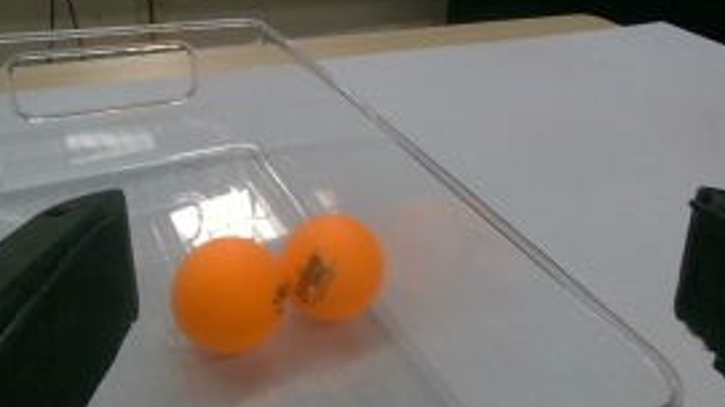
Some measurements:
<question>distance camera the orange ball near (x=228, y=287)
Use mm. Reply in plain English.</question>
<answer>Its depth is about 194 mm.</answer>
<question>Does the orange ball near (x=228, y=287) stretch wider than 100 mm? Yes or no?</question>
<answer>no</answer>
